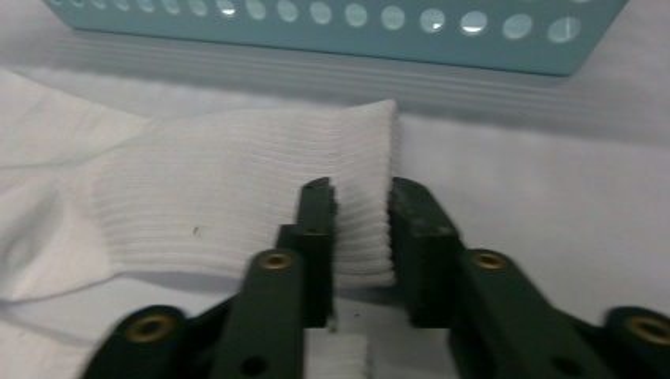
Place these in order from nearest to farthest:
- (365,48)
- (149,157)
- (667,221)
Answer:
(667,221)
(149,157)
(365,48)

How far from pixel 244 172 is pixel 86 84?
0.125 m

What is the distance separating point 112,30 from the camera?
0.188 m

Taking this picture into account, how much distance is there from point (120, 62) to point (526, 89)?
19.5cm

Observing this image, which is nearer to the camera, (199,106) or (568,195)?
(568,195)

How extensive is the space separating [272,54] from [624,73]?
0.149 meters

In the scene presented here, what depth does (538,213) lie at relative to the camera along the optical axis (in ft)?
0.363

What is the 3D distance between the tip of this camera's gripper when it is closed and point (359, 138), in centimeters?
2.3

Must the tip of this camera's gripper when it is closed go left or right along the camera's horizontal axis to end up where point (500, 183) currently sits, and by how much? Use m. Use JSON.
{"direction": "right", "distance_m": 0.048}

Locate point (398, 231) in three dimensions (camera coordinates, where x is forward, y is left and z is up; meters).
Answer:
(0.081, -0.015, -0.010)

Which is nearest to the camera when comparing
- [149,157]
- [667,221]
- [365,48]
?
[667,221]

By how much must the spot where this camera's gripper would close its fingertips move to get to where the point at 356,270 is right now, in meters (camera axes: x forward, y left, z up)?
(-0.024, 0.003, -0.014)

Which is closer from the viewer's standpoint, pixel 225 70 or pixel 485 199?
pixel 485 199

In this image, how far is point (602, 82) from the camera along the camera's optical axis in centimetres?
13.3

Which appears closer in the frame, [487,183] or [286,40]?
[487,183]

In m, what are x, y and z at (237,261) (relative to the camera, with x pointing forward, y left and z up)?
(0.095, 0.026, -0.020)

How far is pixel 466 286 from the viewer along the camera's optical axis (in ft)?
0.211

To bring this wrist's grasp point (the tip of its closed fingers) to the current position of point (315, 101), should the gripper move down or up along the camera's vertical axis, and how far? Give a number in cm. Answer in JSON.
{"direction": "up", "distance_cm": 4.4}

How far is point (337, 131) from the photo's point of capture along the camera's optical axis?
119 millimetres

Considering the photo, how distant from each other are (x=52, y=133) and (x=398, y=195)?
166mm

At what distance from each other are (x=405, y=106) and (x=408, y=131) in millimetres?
13

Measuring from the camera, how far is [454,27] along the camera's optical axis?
12.9 cm

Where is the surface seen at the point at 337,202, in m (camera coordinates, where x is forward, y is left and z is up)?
(0.096, -0.001, -0.004)

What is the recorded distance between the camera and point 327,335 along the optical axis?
9.8cm

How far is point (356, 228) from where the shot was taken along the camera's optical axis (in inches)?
3.61

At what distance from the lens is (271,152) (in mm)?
116

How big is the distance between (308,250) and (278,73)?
0.111 metres
